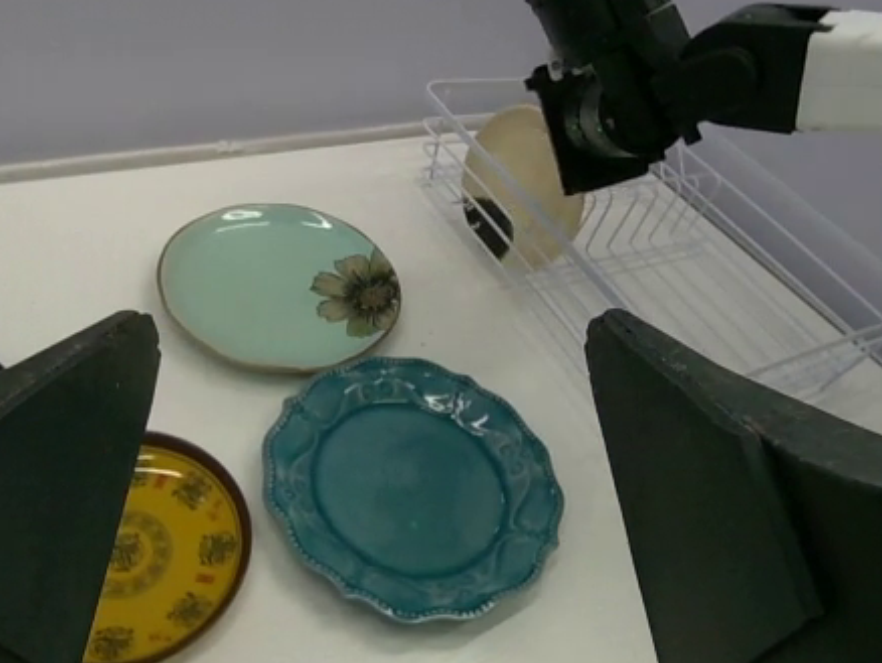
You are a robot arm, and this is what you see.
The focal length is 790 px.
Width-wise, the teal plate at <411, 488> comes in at 196mm.
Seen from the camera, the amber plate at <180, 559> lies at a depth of 461mm.
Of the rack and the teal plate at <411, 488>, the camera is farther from the rack.
